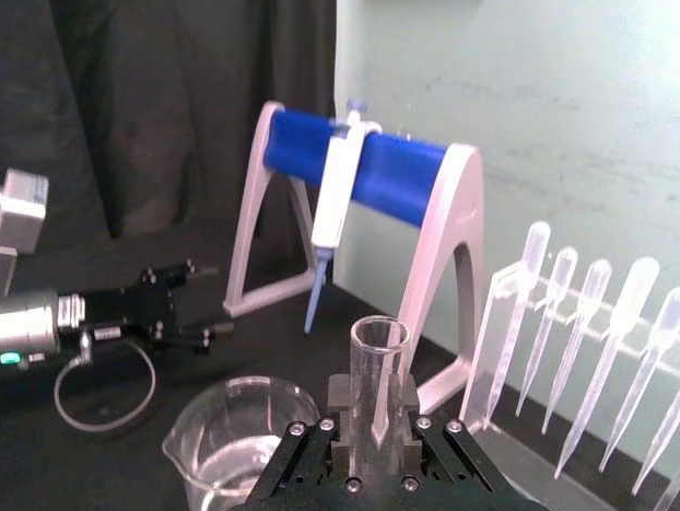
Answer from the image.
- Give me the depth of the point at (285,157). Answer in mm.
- In camera coordinates, the point at (285,157) has a depth of 499 mm.
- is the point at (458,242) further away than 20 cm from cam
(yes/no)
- Yes.
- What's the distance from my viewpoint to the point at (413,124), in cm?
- From the lens, the point at (413,124) is about 83 cm away.
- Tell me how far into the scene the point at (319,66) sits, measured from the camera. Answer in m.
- Along the camera's viewing axis, the point at (319,66) is 0.87 m out.
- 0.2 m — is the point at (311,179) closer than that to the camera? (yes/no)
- No.
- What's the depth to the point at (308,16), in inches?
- Seen from the camera, the point at (308,16) lies at a depth of 32 in.
